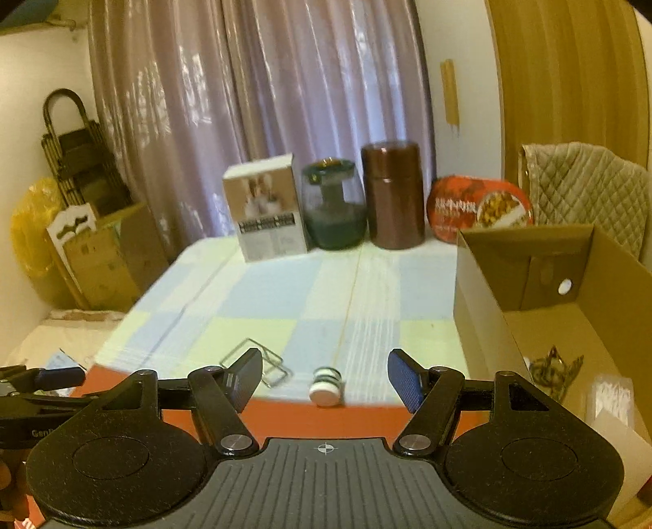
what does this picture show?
it shows a gripper's view of a cloth-covered table with containers and packages on it, beside an open cardboard box and in front of shiny curtains.
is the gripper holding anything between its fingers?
no, there's nothing gripped between its fingers.
How far is the bottle at (326, 387) from me, looking through this camera? Tell me briefly.
Roughly 29.7cm.
Report the depth value at pixel (338, 270). Tell me briefly.
Maybe 53.4cm.
Distance of the open cardboard box at (530, 285) from the lens? Tell me briefly.
33.6cm from the camera.
What's the distance to pixel (273, 201) from the camera position? Tell me briefly.
54.3cm.
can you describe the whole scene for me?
a table with a pastel checkered cloth holds a small white box, a dark green jar, a brown canister, a red package and a small white bottle, with an open cardboard box at the right. shiny curtains hang behind it, and a folded cart and another cardboard box sit off to the left. the black and grey gripper fills the bottom of the view.
